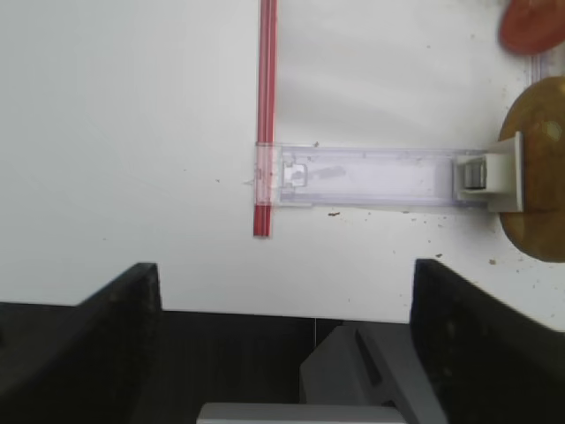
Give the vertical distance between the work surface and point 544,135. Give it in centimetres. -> Its height is 6.0 centimeters.
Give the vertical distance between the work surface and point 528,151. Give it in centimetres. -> Its height is 5.1 centimeters.
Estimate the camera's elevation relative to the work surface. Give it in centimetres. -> It's 26.9 centimeters up.
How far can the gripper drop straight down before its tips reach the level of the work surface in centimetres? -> I'd estimate 14.8 centimeters.
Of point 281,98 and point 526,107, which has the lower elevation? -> It's point 281,98.
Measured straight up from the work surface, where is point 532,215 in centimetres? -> Its height is 5.2 centimeters.
